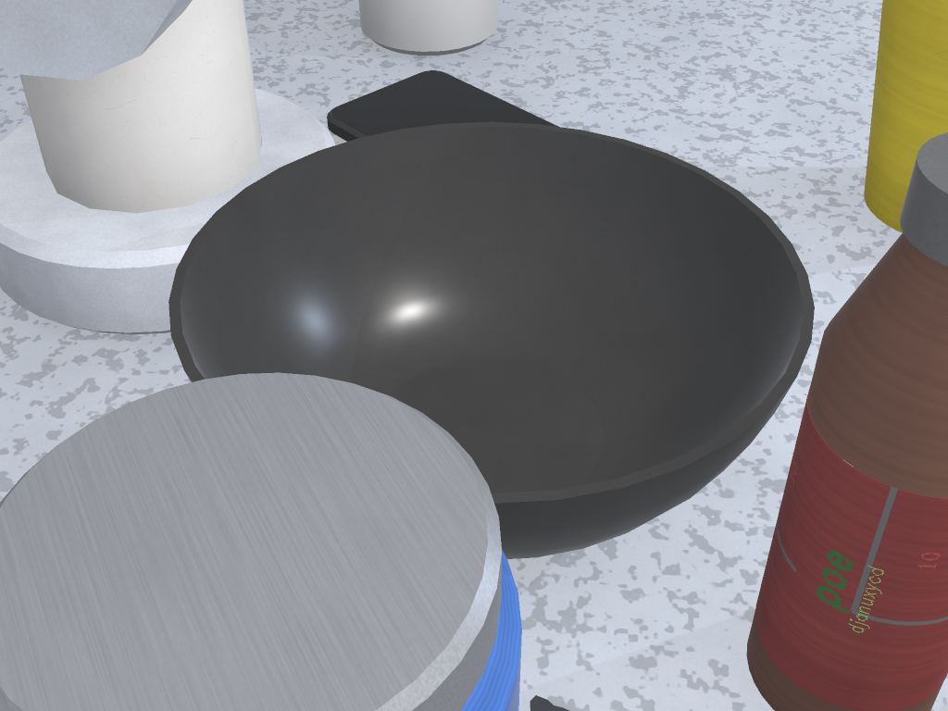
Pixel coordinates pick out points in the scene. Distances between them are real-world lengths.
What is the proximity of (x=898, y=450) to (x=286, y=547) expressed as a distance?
0.396ft

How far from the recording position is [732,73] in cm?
55.7

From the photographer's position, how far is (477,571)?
0.513ft

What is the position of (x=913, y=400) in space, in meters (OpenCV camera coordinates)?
(0.081, 0.008, 0.210)

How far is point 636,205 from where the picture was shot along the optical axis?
374 mm

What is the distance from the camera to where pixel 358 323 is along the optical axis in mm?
377

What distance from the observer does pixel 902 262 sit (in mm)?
210

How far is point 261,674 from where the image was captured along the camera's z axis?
5.66 inches

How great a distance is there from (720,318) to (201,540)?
0.729 ft

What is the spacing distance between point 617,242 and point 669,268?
2.2cm

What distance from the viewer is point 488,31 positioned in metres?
0.579

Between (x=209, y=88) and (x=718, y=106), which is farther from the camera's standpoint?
(x=718, y=106)

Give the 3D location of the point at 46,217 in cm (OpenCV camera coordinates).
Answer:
(-14.8, -4.8, 39.2)

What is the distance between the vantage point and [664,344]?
363 millimetres

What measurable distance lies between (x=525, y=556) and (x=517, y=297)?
0.422 feet

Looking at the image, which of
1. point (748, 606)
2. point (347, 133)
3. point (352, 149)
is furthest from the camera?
point (347, 133)

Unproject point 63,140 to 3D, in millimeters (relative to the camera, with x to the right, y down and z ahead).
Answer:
(-139, -73, 383)

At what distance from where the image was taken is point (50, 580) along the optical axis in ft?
0.510

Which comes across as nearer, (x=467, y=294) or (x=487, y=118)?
(x=467, y=294)

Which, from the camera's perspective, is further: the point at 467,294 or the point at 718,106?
the point at 718,106

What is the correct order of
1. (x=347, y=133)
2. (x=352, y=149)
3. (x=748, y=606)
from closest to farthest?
(x=748, y=606) → (x=352, y=149) → (x=347, y=133)

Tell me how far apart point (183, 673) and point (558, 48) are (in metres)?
0.485

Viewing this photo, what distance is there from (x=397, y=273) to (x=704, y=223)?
0.341ft
